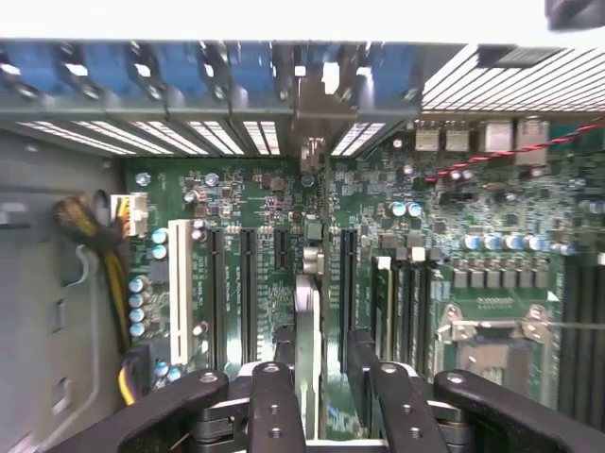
Input: Estimate depth: the empty processor socket at (492, 345). Use cm.
Output: 23.7 cm
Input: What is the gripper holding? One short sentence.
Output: It seems to be holding a thin, upright card-like part between its fingers.
Input: Which of these is closer to the viewer: the spot at pixel (230, 431) or the spot at pixel (361, 190)?
Output: The spot at pixel (230, 431)
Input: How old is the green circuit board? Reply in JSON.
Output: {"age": null, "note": "can't tell from the photo"}
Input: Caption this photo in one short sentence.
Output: A black robot gripper reaches over a green circuit board inside a metal computer case.
